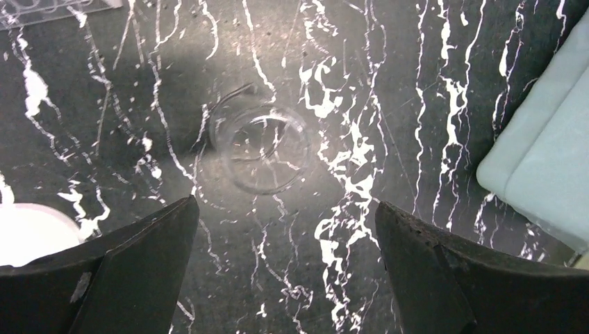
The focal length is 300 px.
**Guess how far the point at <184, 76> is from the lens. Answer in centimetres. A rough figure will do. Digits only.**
20

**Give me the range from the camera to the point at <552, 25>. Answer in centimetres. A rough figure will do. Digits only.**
28

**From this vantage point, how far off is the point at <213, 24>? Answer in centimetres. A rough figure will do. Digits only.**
20

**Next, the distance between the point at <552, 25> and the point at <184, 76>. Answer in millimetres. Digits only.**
334

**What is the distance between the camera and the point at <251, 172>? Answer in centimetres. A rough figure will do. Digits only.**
24

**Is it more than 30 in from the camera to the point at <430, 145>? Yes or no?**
no

